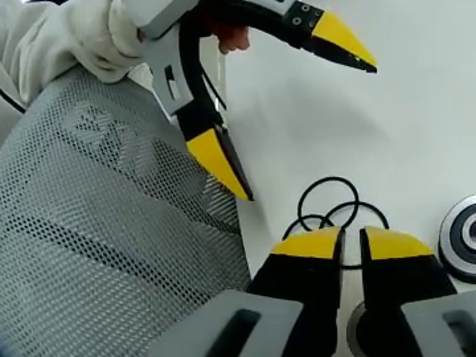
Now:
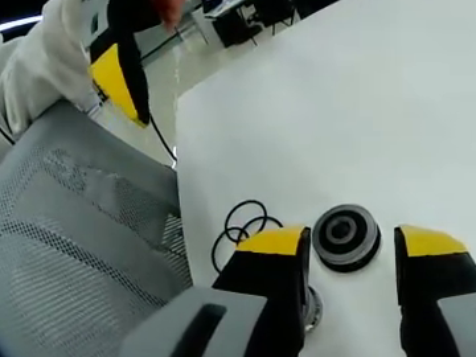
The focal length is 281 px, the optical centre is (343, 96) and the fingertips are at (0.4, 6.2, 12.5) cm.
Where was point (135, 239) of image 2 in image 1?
[175, 212]
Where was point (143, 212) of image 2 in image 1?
[186, 179]
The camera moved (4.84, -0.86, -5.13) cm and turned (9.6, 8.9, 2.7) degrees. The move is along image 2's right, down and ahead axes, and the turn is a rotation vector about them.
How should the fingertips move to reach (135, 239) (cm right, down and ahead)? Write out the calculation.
Match in image 1: (175, 212)
Lens distortion: too large to triangulate
Depth ≈ 19.9 cm
Right of the camera ≈ -21.2 cm
Down from the camera ≈ 14.6 cm
Offset = (right, down, depth) - fingertips = (-21.2, 14.6, 19.9) - (0.4, 6.2, 12.5) = (-21.6, 8.4, 7.4) cm
Would the fingertips close on that exact spot? no
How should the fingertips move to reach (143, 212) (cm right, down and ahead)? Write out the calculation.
Match in image 1: (186, 179)
Lens distortion: too large to triangulate
Depth ≈ 23.5 cm
Right of the camera ≈ -22.3 cm
Down from the camera ≈ 12.9 cm
Offset = (right, down, depth) - fingertips = (-22.3, 12.9, 23.5) - (0.4, 6.2, 12.5) = (-22.7, 6.7, 11.0) cm
Would the fingertips close on that exact spot? no
